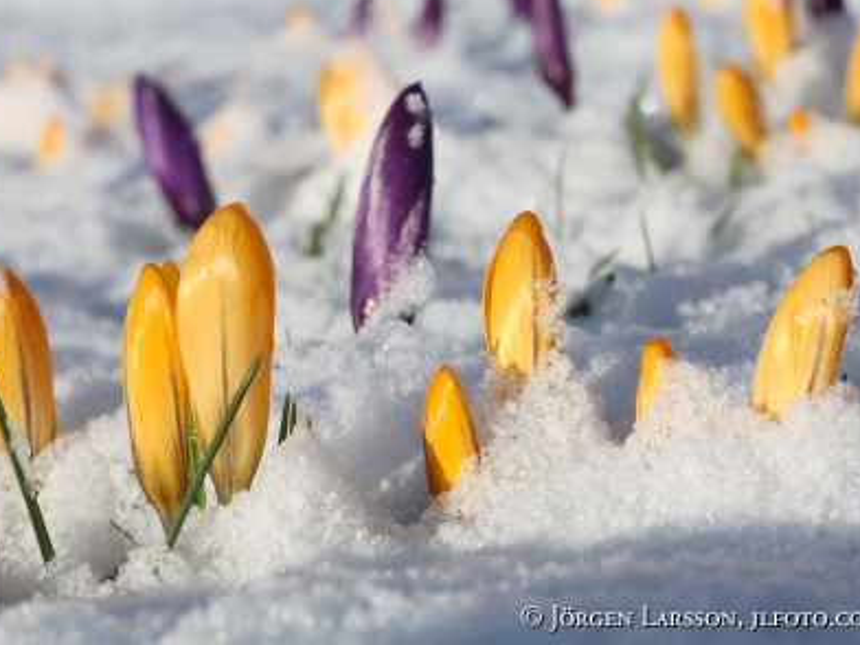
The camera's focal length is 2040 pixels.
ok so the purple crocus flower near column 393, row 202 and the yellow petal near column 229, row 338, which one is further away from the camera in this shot The purple crocus flower.
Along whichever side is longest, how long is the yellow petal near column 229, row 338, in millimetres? Roughly 40 mm.
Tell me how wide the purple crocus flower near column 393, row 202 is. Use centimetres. Roughly 1.2 cm.
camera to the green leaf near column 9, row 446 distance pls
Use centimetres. Roughly 28.6 cm.
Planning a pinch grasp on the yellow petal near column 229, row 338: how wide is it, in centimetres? Roughly 1.3 cm.
